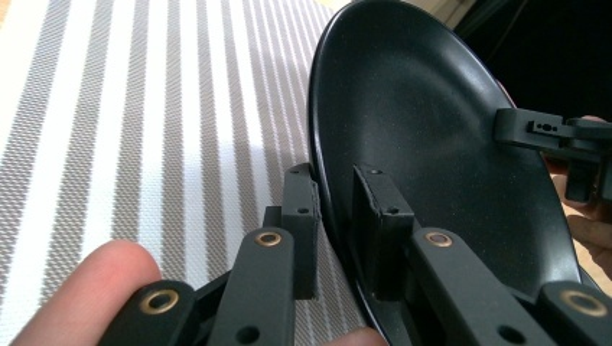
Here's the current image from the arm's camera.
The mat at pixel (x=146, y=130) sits seven inches from the camera.
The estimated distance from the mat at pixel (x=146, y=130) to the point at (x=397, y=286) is six inches.
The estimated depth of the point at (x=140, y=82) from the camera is eight inches.
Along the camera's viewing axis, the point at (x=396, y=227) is three inches out.
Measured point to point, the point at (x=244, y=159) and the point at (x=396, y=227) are six inches apart.
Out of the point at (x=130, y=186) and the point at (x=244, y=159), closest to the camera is the point at (x=130, y=186).
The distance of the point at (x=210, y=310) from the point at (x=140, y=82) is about seven inches.
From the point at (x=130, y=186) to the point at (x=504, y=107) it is ten inches.
